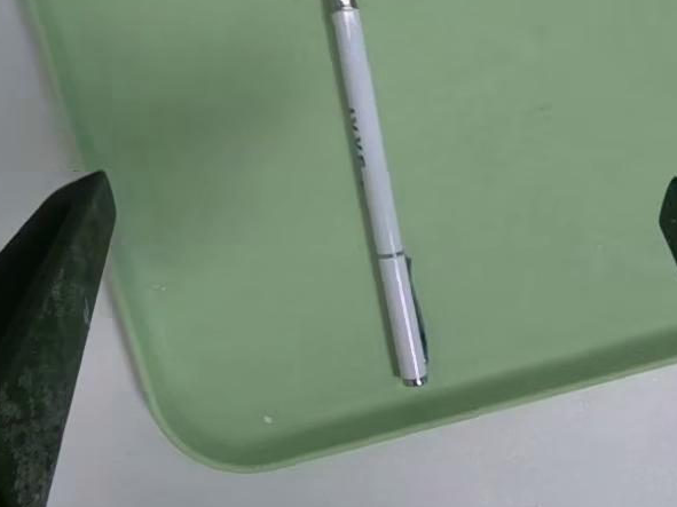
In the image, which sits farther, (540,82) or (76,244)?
(540,82)

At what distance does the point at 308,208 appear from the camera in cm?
25.2

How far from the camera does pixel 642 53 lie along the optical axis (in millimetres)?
250

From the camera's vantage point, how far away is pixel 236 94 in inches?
9.63

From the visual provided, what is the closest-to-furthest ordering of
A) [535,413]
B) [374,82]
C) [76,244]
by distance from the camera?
[76,244] → [374,82] → [535,413]

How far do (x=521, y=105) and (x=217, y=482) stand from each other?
17.1cm

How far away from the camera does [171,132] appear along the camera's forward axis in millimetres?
245

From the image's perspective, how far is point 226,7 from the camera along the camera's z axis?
0.240 m

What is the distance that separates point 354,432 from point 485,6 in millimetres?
153

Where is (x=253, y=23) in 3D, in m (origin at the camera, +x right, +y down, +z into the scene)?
(-0.028, -0.076, 0.241)

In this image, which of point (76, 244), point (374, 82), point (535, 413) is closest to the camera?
point (76, 244)

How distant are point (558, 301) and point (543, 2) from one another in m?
0.103

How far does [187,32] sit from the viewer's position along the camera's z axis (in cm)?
24.0

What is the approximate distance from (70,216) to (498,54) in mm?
180

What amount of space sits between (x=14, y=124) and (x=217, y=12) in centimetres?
7.7

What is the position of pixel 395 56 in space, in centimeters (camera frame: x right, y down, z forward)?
(1.9, -6.6, 24.6)

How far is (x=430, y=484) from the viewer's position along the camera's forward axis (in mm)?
274

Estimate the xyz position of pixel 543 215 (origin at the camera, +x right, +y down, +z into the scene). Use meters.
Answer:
(0.071, -0.013, 0.258)

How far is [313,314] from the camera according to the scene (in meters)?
0.259

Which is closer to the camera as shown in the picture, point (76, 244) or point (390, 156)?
point (76, 244)

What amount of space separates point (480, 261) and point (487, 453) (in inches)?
2.83

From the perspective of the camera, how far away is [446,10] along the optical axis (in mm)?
244

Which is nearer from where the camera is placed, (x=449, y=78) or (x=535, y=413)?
(x=449, y=78)
